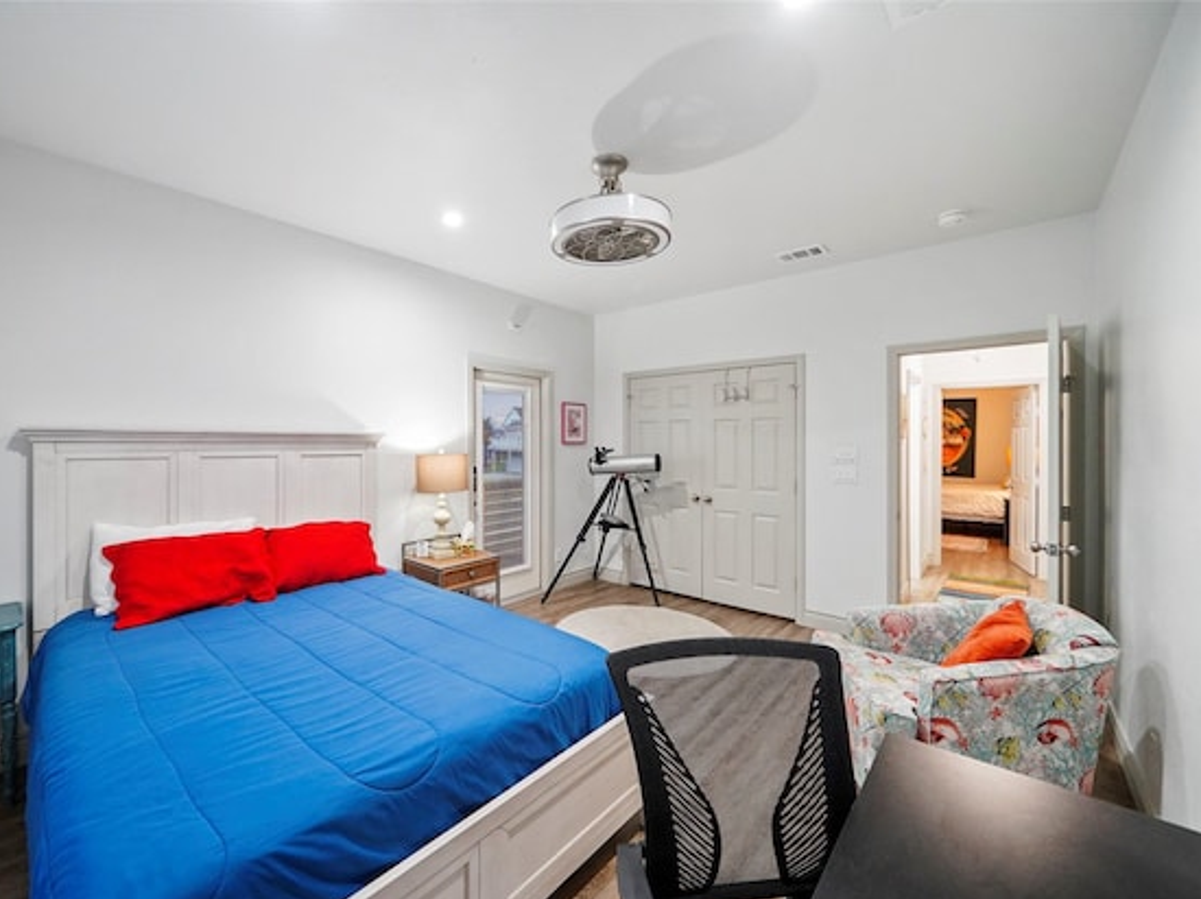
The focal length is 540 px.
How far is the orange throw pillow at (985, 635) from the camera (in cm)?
192.3
